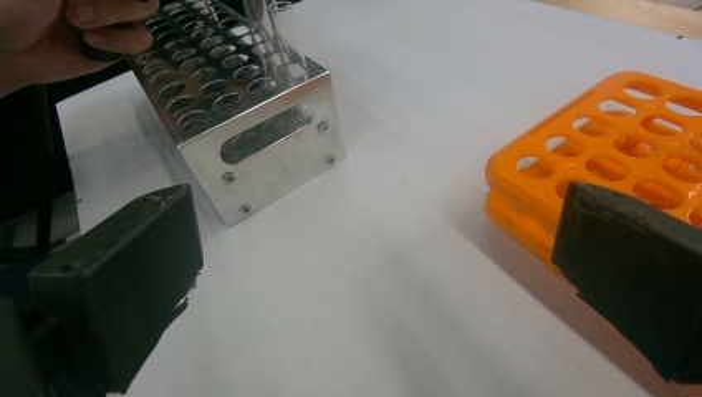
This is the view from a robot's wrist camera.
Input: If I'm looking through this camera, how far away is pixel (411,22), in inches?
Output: Roughly 16.2 in.
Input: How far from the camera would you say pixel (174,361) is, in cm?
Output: Around 19.3 cm.
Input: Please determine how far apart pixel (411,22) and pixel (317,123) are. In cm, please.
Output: About 24.6 cm apart.
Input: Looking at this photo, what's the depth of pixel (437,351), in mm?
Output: About 174 mm from the camera.
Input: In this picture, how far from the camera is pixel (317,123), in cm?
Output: The depth is 24.1 cm.
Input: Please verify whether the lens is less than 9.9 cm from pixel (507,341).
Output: nope
